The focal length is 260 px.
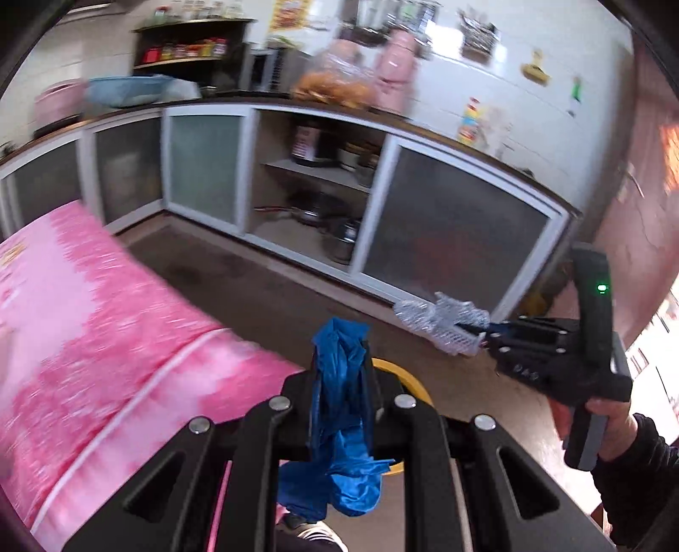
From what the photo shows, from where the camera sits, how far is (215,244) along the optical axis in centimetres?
122.2

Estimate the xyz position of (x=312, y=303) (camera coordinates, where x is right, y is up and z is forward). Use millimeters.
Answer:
(-110, -61, 1072)

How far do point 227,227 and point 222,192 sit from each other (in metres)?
0.166

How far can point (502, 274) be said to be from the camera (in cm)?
77.6

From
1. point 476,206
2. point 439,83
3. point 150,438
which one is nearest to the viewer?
point 150,438

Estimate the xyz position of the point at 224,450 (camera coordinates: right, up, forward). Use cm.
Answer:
(-3.4, -4.8, 6.0)

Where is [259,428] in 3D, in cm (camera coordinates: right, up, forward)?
(-2.2, -3.8, 6.2)

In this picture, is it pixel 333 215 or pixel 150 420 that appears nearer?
pixel 150 420

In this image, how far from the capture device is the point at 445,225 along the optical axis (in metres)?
0.776

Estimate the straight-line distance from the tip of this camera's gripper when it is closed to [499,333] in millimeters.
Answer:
149

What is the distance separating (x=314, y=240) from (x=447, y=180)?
0.668 metres

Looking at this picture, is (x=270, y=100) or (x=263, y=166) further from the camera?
(x=263, y=166)

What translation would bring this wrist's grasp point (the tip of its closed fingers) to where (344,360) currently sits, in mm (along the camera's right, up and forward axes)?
(2, 5, -25)

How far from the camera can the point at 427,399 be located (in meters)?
0.516

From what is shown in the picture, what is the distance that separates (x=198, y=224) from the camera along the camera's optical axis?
120.0cm

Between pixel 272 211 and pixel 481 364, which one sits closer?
pixel 481 364

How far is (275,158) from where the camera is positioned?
1034 millimetres

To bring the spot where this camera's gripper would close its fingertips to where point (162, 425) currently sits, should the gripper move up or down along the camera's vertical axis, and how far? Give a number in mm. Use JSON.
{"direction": "down", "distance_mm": 67}

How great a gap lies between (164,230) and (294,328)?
1022 mm

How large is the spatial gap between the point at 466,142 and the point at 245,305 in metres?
1.206

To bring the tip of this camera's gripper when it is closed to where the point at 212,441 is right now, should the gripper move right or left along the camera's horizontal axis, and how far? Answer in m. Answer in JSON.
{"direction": "left", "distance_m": 0.036}

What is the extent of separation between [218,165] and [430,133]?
0.851 meters

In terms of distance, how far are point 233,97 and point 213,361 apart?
102.7cm

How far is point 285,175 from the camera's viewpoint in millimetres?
1182

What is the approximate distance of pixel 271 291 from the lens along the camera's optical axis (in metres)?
1.069

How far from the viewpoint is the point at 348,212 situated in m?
1.318

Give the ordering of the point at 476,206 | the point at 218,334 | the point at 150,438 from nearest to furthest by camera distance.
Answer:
1. the point at 150,438
2. the point at 218,334
3. the point at 476,206
